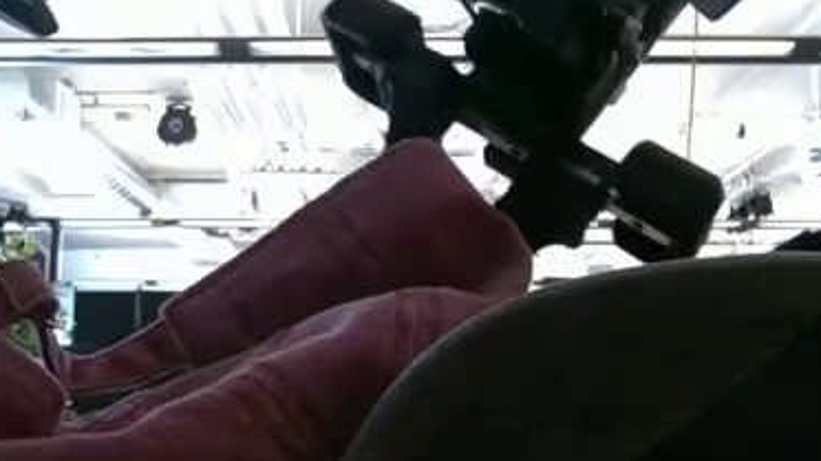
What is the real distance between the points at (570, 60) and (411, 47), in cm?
7.9
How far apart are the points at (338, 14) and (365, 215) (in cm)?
8.8
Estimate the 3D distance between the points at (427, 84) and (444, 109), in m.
0.02
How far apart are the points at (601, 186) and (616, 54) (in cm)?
5.6
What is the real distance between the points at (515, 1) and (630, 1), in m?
0.04
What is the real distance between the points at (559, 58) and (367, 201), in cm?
9.4
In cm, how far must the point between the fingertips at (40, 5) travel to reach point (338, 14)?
14.3
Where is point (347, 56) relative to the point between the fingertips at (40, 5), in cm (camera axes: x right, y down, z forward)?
14.2, 2.2, 0.5
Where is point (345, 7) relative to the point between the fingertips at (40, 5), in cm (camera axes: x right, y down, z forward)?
14.3, 1.2, -2.5
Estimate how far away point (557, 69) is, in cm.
28.0
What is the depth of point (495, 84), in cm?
31.6
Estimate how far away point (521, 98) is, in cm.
31.0
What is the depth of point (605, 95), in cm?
30.4
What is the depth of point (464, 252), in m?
0.29
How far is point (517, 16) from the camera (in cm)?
24.7
